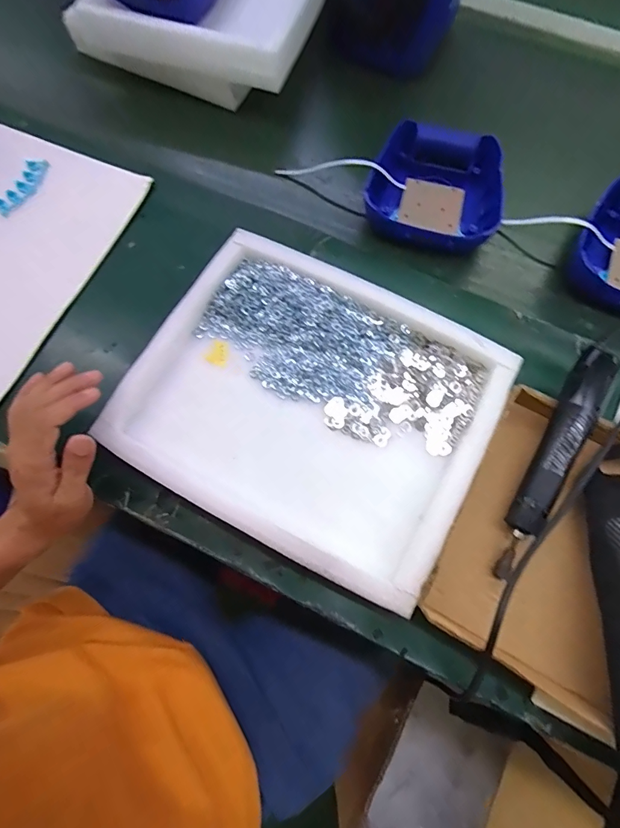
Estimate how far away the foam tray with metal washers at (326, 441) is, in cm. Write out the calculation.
Edges: (156, 332), (469, 489)
Physical span ≈ 37.7 cm
Span in the image = √((469 − 156)² + (489 − 332)²) = 350 px
Focal length ≈ 400 px
Depth = focal length × physical span / span in the image = 400 × 37.7 / 350 = 43.1 cm
